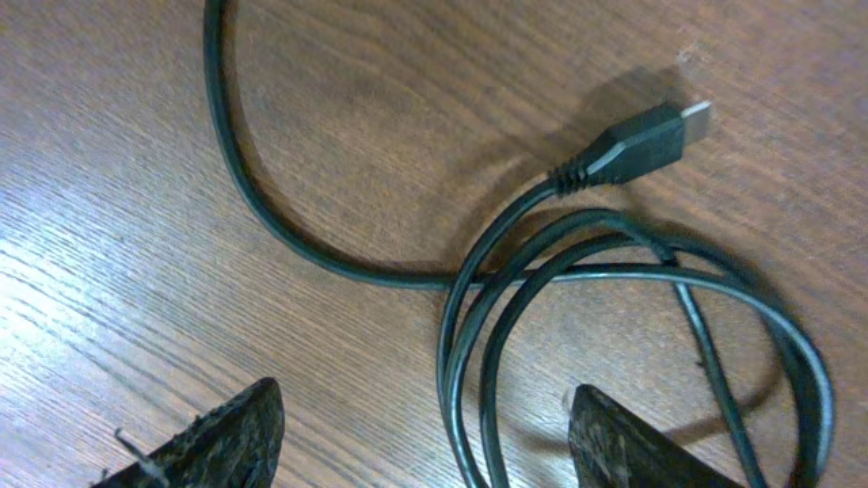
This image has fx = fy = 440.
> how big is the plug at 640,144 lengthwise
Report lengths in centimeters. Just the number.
6.0
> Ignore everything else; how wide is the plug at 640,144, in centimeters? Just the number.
1.9
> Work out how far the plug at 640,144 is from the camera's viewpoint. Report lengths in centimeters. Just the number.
13.9
